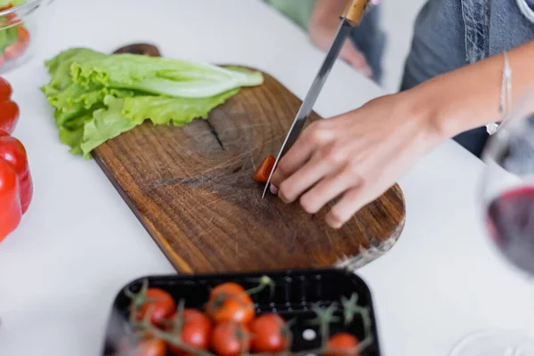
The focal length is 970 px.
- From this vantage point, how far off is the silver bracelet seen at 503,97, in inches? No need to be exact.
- roughly 27 inches
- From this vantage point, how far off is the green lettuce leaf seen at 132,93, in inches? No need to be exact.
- roughly 33 inches
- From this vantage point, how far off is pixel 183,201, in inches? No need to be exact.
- roughly 30 inches
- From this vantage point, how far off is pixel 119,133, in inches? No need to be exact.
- roughly 32 inches
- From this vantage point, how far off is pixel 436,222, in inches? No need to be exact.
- roughly 30 inches
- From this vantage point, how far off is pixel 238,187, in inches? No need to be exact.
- roughly 30 inches
